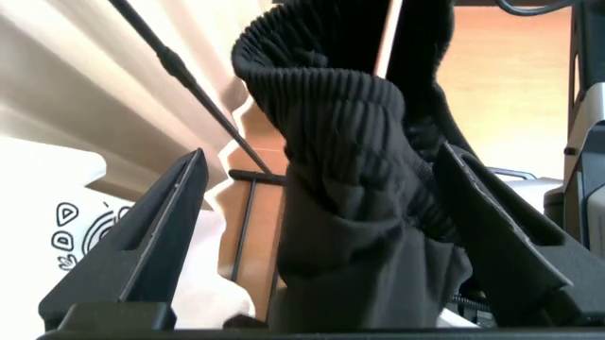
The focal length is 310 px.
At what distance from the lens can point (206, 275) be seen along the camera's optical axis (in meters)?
0.857

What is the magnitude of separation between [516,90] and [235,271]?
1.367 metres

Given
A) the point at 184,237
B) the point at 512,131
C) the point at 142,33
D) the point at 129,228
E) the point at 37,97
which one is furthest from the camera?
the point at 512,131

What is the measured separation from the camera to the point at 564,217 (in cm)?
40.3

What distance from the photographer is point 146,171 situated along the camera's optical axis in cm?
93.7

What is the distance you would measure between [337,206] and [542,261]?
0.081 m

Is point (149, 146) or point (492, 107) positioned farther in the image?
point (492, 107)

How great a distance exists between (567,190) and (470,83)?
1081 millimetres

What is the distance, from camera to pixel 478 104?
4.217 ft

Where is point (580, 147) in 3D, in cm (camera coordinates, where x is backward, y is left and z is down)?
(-37.6, -34.3, -2.6)

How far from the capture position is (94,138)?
72.6 cm

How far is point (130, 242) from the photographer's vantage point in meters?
0.108

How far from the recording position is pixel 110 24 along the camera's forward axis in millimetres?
685

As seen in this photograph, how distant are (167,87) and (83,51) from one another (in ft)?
1.188

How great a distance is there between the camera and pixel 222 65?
1.184 meters

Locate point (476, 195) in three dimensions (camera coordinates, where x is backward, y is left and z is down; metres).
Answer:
(-0.134, -0.077, 0.011)

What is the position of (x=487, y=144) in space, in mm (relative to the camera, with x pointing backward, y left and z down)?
(-1228, -745, -96)

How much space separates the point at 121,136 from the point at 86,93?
172 millimetres

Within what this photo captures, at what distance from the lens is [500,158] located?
1.202m

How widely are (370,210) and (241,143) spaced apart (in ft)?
2.570

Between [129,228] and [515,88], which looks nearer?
[129,228]

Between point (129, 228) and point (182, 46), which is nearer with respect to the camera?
point (129, 228)

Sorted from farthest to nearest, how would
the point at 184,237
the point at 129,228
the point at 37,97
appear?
the point at 37,97 → the point at 184,237 → the point at 129,228
